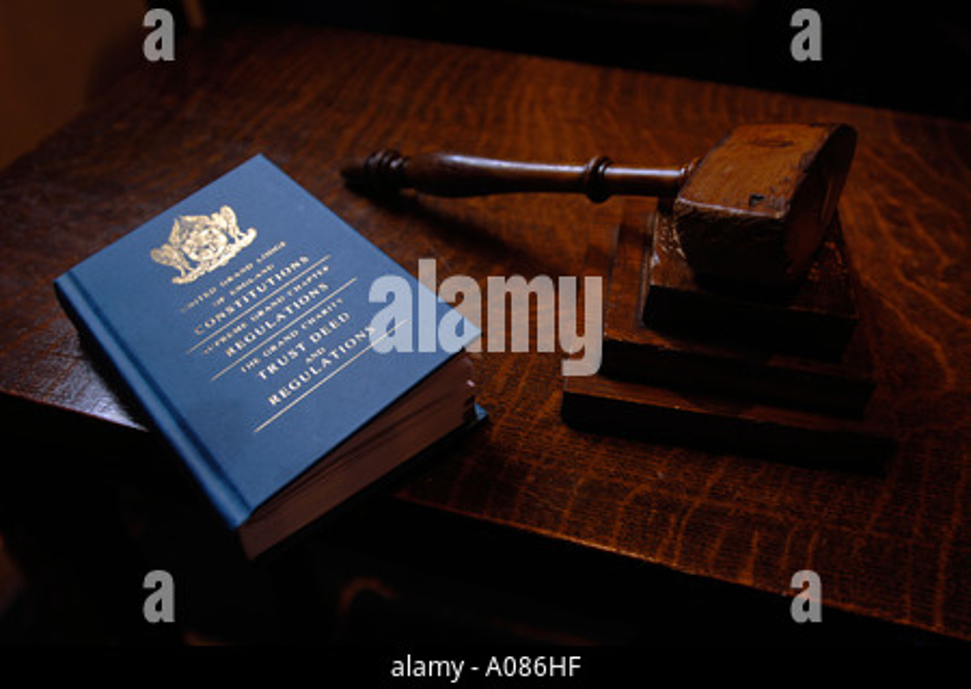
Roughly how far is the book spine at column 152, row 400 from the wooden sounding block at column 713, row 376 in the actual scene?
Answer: 0.248 metres
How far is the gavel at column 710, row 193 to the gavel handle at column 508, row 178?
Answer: 0.153 metres
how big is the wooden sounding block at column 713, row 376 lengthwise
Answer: 0.149 metres
